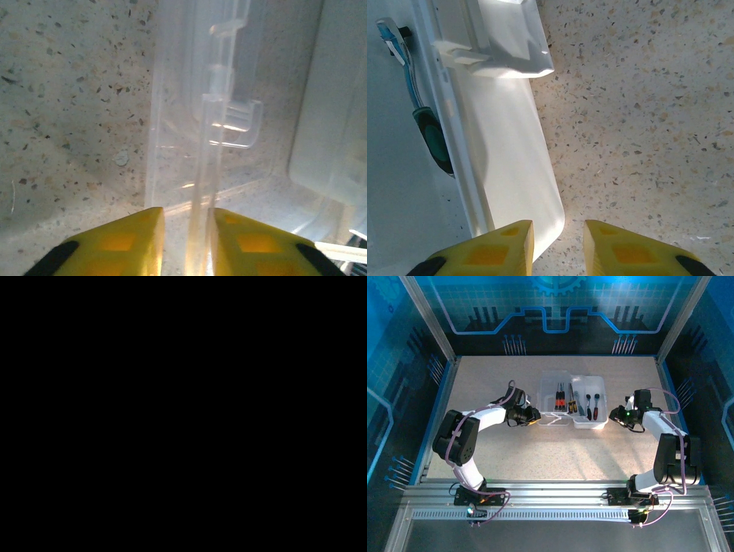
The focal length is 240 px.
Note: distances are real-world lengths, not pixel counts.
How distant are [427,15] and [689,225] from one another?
150mm

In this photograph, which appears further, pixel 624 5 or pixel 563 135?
pixel 563 135

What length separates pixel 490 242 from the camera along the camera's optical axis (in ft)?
0.23

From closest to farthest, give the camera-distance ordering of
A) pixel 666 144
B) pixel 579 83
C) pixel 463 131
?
1. pixel 463 131
2. pixel 666 144
3. pixel 579 83

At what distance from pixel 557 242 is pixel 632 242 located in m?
0.10

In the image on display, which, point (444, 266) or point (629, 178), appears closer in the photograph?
point (444, 266)

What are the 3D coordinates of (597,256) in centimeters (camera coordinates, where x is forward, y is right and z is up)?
(6.4, 1.3, -3.2)

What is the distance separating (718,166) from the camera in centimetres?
10.7

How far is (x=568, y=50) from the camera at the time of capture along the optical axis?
5.54 inches

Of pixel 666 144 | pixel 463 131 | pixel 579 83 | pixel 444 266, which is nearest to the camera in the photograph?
pixel 444 266

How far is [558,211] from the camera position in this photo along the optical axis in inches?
5.92

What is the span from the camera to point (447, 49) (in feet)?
0.32

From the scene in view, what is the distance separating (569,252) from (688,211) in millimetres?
81

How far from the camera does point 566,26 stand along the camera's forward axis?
0.14 m

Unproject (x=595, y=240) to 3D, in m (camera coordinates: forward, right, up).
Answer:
(0.070, 0.014, -0.031)

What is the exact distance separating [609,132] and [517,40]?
74 mm

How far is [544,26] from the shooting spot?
0.15 metres

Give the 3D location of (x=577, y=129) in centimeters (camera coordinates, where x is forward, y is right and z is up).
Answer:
(14.4, 1.6, 0.5)

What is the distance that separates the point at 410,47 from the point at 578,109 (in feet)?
0.57

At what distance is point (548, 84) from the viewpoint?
15.1cm

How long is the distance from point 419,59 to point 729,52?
0.749ft

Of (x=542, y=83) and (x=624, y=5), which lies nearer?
(x=624, y=5)

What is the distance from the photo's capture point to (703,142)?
109mm
